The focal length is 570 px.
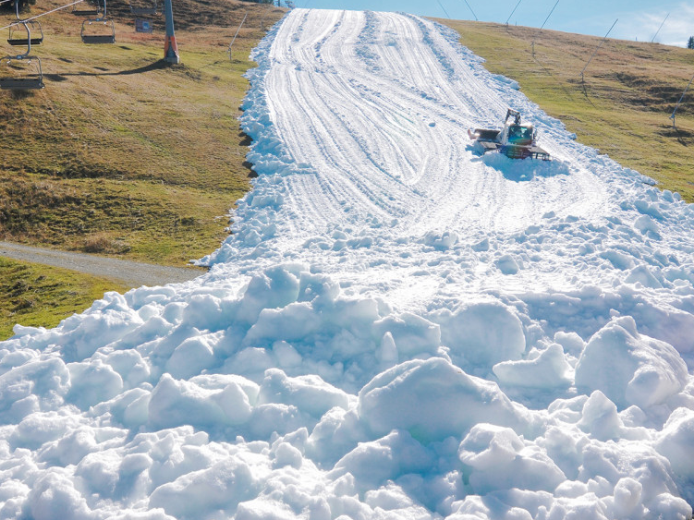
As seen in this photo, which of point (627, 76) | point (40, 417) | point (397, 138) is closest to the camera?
point (40, 417)

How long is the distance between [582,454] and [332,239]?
1074 centimetres

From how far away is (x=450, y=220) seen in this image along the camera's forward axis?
1815cm

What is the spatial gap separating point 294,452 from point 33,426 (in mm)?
3715

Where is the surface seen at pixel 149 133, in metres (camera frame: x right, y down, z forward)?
(-8.95, -5.74, 26.14)

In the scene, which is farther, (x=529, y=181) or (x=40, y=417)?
(x=529, y=181)

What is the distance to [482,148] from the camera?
2531cm

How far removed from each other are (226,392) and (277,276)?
298 cm

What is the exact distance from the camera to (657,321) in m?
10.0

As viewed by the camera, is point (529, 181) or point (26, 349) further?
point (529, 181)

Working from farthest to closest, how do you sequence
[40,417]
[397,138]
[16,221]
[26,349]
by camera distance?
[397,138] > [16,221] > [26,349] > [40,417]

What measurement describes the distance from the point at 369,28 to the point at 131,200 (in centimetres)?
3731

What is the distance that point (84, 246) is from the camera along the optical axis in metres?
18.4

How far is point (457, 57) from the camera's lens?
4262 centimetres

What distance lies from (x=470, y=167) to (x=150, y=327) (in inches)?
655

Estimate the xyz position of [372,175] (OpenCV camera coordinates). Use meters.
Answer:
(1.03, -3.37, 22.77)

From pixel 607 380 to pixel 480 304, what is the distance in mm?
2255

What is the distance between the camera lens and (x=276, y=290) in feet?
34.2

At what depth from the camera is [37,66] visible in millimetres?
30151

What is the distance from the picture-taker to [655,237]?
16016 millimetres

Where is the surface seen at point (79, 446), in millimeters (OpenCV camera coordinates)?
(-3488, 2439, 7556)

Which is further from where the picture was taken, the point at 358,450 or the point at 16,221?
the point at 16,221

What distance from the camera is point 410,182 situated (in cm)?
2202
